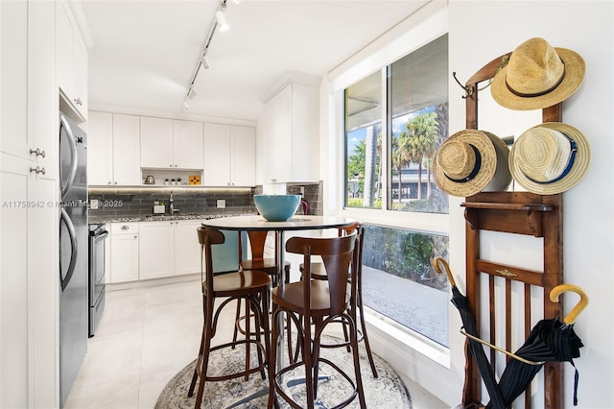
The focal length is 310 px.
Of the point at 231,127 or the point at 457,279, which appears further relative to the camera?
the point at 231,127

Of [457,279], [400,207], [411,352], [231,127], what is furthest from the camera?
[231,127]

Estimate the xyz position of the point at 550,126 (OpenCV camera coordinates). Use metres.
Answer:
(0.93, -0.30, 1.18)

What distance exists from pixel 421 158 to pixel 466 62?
0.81 metres

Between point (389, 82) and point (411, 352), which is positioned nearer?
point (411, 352)

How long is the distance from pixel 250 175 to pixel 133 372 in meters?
3.44

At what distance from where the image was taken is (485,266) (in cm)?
149

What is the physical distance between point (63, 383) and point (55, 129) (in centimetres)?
143

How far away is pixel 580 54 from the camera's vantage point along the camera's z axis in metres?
1.17

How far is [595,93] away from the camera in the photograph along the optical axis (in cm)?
113

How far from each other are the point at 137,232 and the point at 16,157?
3.32 meters

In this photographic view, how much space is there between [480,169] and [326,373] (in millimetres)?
1647

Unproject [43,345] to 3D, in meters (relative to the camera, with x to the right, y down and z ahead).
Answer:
(-1.25, 0.67, 1.45)

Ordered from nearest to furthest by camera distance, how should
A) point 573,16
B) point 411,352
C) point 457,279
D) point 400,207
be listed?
point 573,16, point 457,279, point 411,352, point 400,207

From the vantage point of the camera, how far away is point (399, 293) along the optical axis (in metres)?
2.61

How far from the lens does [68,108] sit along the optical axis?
6.72 ft

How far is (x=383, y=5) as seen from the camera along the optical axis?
210 cm

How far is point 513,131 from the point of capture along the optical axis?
1396 millimetres

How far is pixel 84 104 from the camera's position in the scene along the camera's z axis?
7.69 ft

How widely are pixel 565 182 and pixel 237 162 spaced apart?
4.50 meters

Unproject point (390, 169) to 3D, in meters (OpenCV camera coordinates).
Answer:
(0.72, -0.30, 2.62)

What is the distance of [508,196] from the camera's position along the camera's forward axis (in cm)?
136

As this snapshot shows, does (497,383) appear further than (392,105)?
No
